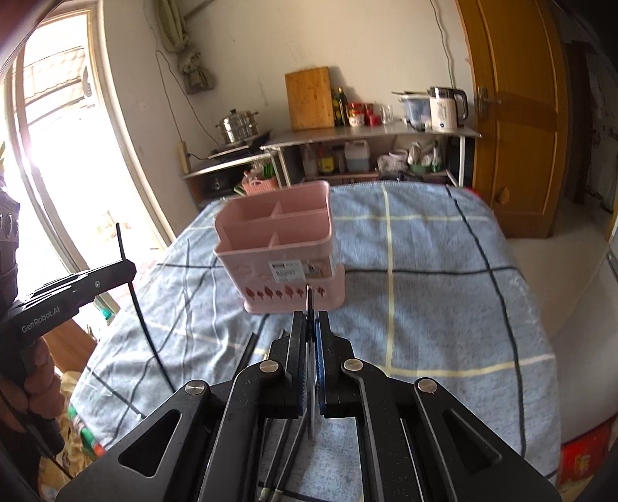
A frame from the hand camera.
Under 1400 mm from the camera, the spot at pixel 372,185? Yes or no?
Yes.
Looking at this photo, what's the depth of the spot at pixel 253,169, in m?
1.407 m.
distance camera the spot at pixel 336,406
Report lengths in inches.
2.3 in.
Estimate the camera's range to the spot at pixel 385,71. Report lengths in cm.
110.1 cm.
